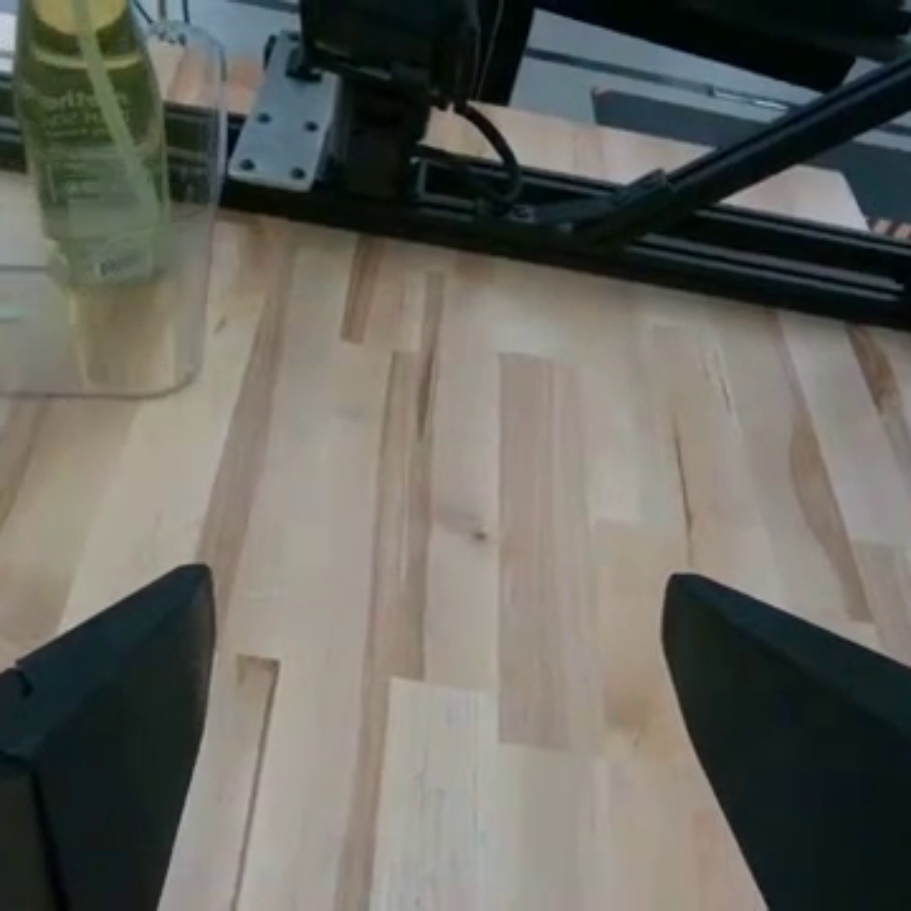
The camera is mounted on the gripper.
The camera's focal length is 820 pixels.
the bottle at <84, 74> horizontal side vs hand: Left
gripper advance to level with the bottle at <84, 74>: 11.1 in
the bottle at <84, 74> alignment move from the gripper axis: Left 5.3 in; up 3.6 in
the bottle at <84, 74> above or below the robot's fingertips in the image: Above
